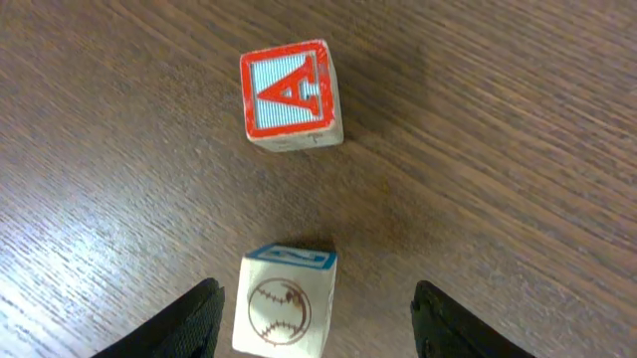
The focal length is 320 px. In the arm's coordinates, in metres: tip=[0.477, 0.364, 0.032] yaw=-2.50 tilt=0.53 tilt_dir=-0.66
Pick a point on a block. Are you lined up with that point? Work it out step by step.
Block: pixel (286, 274)
Where the gripper would land: (319, 289)
Offset right in the image: about -0.011 m
Offset up in the image: about 0.004 m
Image right, in the arm's axes = (cos(yaw), sin(yaw)) = (cos(-2.50), sin(-2.50)) = (-0.801, -0.598)
Image up, in the arm's axes = (-sin(yaw), cos(yaw)) = (0.598, -0.801)
Move = offset right * image right + offset up * image up = -0.011 * (-0.801, -0.598) + 0.004 * (0.598, -0.801) = (0.011, 0.003) m
New position = tip + move = (0.477, 0.364) + (0.011, 0.003) = (0.488, 0.367) m
Distance to move = sqrt(0.011^2 + 0.003^2) = 0.011 m
Lined up (within 0.02 m)? 0.011 < 0.02, so yes
